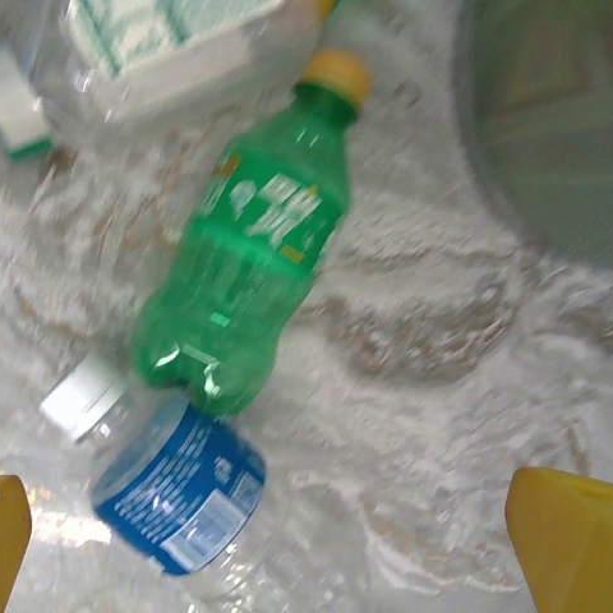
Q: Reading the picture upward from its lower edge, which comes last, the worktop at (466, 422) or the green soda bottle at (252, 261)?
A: The green soda bottle.
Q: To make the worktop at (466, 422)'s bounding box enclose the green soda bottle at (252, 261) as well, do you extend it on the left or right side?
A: Left.
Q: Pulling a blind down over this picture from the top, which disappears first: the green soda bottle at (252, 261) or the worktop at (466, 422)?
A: The green soda bottle.
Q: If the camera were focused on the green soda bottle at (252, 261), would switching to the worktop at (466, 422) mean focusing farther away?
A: Yes.
